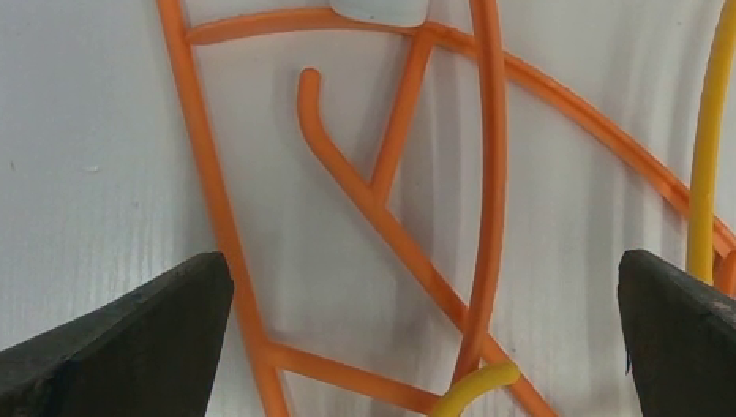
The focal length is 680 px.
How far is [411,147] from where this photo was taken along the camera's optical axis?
218mm

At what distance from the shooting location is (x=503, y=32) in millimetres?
223

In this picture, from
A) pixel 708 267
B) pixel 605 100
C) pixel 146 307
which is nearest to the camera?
pixel 146 307

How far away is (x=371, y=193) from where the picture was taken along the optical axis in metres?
0.209

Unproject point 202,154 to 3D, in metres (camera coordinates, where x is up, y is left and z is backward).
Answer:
(0.016, 0.048, -0.206)

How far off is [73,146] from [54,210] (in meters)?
0.020

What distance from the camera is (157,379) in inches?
4.49

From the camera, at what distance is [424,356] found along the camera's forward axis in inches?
8.46

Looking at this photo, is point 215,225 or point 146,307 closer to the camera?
point 146,307

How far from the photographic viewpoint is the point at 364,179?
0.706ft

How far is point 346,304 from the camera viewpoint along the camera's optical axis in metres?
0.213

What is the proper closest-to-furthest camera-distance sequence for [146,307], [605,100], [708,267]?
[146,307], [708,267], [605,100]

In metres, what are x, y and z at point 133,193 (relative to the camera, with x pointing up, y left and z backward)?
(0.005, 0.069, -0.209)

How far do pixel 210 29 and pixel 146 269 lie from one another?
7.4 cm

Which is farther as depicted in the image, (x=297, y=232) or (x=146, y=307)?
(x=297, y=232)

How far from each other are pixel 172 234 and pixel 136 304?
0.097 meters

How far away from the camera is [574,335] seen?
0.722 feet

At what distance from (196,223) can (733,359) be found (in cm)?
15.8

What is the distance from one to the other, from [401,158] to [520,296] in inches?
2.31

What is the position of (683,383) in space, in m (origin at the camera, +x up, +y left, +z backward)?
(-0.029, -0.052, -0.108)

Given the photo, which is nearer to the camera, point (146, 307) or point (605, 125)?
point (146, 307)

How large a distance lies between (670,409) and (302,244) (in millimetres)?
124

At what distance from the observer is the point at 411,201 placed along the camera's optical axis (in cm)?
21.7
